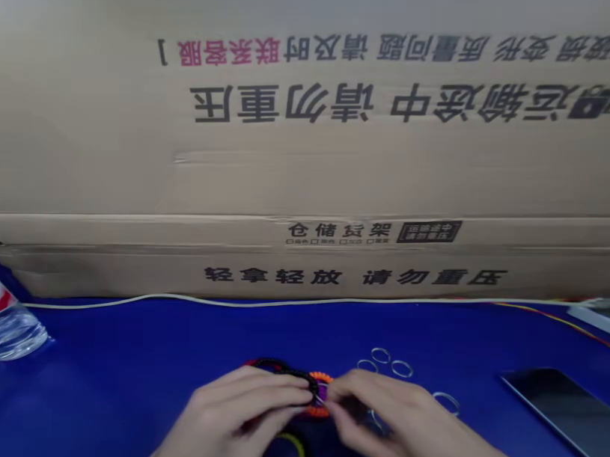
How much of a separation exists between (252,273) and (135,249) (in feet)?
0.620

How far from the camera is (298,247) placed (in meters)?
0.355

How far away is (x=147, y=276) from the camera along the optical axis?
35.9 centimetres

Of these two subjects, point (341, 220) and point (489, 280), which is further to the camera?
point (489, 280)

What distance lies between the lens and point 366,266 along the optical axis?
407 mm

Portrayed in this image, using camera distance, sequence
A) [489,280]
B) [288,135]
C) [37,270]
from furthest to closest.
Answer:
[489,280]
[37,270]
[288,135]

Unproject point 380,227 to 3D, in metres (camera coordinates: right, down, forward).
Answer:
(0.100, -0.002, 0.354)

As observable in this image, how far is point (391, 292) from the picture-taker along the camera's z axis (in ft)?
1.501

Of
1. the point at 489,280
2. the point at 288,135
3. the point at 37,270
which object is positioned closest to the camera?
the point at 288,135

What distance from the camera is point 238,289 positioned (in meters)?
0.406

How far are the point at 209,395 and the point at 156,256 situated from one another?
24.8 cm

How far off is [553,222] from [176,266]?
0.563 metres

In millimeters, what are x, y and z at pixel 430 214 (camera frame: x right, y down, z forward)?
(164, -26, 357)

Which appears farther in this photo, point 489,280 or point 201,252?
point 489,280

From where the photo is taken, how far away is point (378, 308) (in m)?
0.472

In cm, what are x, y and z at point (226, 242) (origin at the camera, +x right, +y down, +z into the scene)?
(-11.7, 2.7, 32.9)

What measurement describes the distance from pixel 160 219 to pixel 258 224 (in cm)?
13.2

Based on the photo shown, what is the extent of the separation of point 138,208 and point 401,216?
1.150 ft

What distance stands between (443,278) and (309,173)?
13.65 inches

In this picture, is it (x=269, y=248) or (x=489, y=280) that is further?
(x=489, y=280)

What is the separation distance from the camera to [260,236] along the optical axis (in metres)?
0.331

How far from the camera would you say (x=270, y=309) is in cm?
43.6

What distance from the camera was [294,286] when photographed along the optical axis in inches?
16.54
